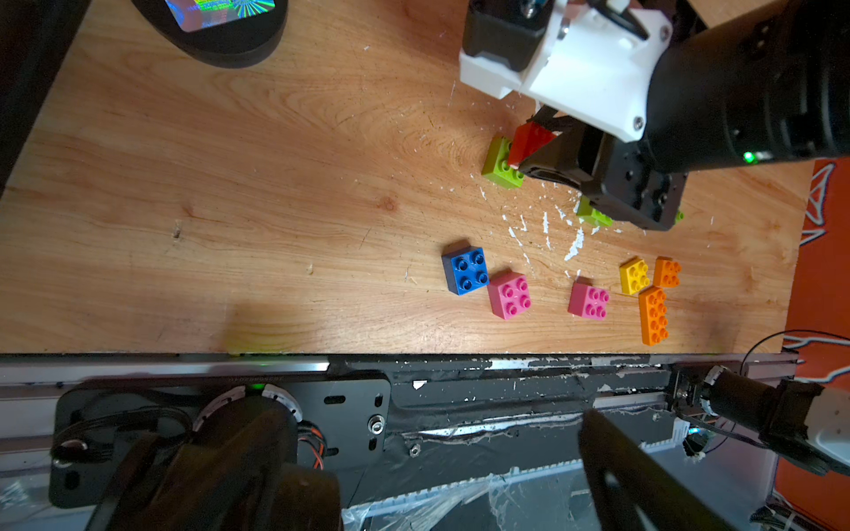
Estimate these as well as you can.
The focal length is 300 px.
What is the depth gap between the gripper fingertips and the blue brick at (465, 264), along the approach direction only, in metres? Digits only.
0.158
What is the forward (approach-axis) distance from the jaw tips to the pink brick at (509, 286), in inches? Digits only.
6.5
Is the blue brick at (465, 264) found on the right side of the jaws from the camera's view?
yep
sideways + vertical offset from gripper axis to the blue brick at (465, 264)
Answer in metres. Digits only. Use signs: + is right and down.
0.030, 0.029
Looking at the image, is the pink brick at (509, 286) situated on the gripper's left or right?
right
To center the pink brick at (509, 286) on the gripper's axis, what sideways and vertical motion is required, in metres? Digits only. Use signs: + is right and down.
0.072, 0.054
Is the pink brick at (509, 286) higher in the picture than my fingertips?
yep
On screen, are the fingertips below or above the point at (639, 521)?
above
